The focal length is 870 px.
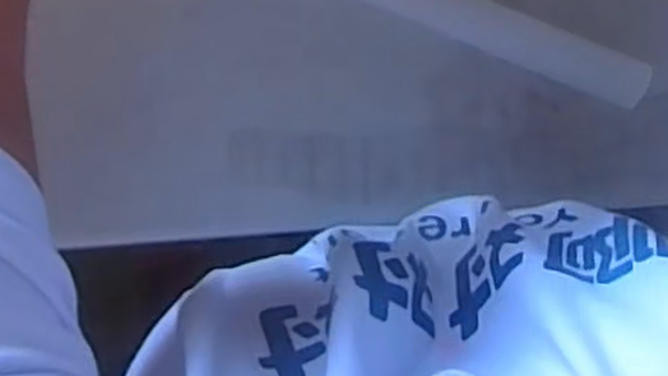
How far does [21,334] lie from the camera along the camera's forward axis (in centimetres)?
21.6

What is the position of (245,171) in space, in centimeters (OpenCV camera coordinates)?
(-4.1, -0.8, 40.8)

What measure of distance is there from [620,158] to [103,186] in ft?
0.777

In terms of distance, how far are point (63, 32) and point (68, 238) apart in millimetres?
90

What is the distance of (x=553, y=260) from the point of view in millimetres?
297

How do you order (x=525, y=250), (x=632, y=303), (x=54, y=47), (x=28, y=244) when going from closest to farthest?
(x=28, y=244) < (x=632, y=303) < (x=525, y=250) < (x=54, y=47)

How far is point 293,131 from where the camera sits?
0.409 metres

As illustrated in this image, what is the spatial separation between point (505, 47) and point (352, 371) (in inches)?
7.97

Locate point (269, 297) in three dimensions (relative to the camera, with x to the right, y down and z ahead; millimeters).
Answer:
(-24, 41, 329)

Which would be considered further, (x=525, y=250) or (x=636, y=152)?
(x=636, y=152)

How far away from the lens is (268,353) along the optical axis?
0.302 m

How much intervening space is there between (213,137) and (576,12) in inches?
7.04

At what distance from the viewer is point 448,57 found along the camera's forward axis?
1.341ft

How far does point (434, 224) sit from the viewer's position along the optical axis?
1.160 feet

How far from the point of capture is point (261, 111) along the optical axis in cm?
40.7

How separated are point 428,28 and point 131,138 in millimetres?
146

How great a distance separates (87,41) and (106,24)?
0.011 meters

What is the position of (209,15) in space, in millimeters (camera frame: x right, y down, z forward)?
(-57, -79, 397)

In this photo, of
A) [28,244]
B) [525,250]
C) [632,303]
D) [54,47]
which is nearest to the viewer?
[28,244]

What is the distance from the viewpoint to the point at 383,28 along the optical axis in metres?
0.404

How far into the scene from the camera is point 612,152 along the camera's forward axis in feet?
1.314

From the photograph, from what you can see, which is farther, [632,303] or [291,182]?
[291,182]
